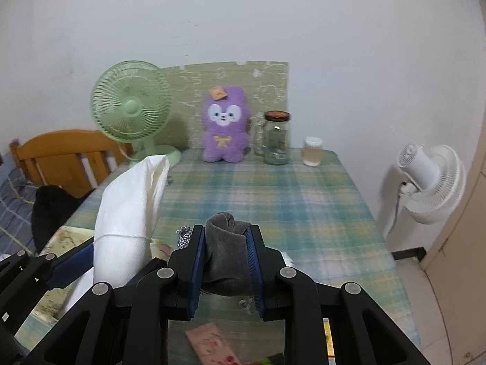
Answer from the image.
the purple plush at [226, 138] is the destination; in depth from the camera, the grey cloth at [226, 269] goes farther
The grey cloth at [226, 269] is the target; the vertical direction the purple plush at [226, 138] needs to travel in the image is down.
